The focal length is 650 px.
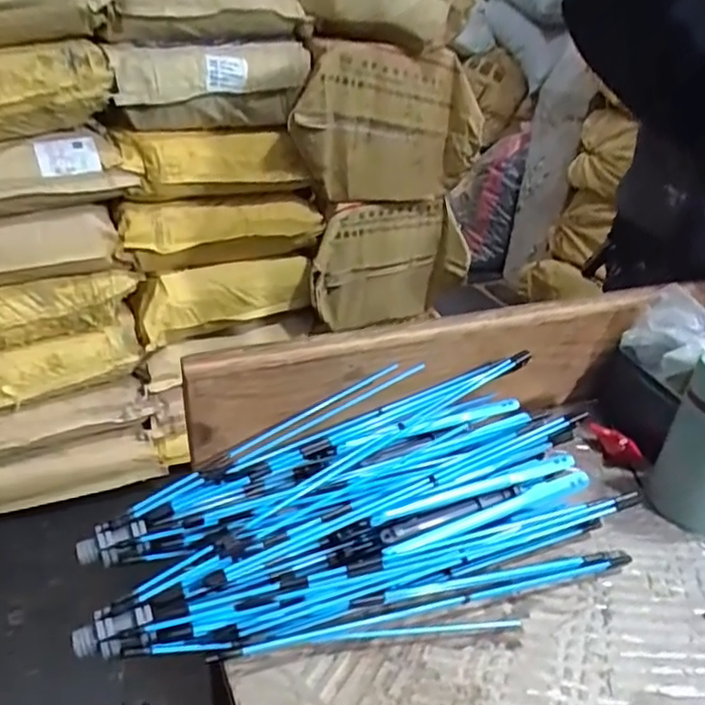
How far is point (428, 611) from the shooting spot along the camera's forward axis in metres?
0.36

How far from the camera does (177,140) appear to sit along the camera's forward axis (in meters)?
1.18

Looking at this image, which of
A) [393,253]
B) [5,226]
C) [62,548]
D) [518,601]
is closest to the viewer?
[518,601]

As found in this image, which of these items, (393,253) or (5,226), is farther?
(393,253)

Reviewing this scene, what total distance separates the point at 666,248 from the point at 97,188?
95.3cm

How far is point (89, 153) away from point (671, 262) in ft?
3.18

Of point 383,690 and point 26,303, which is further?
point 26,303

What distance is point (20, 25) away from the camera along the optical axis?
100.3 centimetres

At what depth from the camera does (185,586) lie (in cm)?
32.7

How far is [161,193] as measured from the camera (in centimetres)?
124.4

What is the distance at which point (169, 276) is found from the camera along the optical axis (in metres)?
1.33

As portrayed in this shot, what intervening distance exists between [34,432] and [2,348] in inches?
7.68

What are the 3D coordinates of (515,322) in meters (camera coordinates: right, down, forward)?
(0.124, -0.023, 0.492)

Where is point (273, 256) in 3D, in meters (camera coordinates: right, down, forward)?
(-0.172, -0.210, 1.417)

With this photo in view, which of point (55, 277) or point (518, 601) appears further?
point (55, 277)

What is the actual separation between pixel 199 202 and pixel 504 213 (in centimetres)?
152.4

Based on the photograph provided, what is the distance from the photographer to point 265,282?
1.41 metres

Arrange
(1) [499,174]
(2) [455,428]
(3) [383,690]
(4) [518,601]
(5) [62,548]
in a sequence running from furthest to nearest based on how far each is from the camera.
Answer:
(1) [499,174], (5) [62,548], (2) [455,428], (4) [518,601], (3) [383,690]

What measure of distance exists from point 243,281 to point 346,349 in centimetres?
100.2

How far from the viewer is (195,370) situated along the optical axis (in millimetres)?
402

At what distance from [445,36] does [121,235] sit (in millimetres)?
738

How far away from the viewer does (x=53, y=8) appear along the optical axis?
112.9 cm

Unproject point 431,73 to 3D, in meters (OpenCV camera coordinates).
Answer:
(0.166, -0.584, 1.351)
